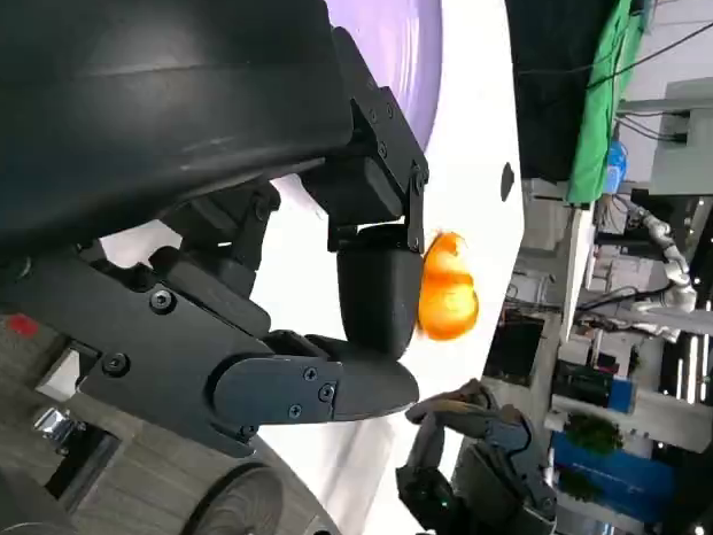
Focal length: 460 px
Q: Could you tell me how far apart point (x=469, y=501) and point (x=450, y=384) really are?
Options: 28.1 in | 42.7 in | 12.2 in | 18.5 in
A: 12.2 in
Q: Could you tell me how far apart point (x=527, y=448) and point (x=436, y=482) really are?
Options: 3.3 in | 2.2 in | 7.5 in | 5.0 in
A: 2.2 in
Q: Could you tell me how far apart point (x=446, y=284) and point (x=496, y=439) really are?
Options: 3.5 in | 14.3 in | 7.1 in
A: 7.1 in
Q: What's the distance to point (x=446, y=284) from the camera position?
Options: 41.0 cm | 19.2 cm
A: 41.0 cm
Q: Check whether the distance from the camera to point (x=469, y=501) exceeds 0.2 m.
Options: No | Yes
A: Yes
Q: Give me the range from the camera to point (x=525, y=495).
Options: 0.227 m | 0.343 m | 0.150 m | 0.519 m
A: 0.227 m
